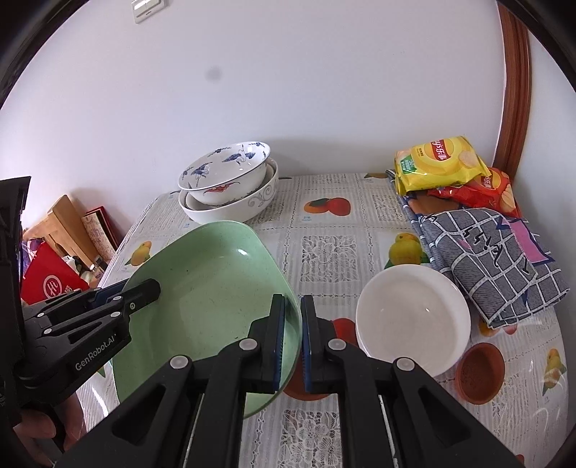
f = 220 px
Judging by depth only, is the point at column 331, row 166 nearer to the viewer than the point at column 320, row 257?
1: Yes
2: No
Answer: 2: No
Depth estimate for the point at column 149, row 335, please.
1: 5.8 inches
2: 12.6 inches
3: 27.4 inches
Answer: 1: 5.8 inches
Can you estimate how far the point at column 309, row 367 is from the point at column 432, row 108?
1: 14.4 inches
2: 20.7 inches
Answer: 2: 20.7 inches
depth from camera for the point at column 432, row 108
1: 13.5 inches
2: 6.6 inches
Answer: 1: 13.5 inches
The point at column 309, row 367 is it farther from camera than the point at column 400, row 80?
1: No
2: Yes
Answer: 1: No
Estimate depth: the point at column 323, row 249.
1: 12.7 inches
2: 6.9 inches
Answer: 1: 12.7 inches
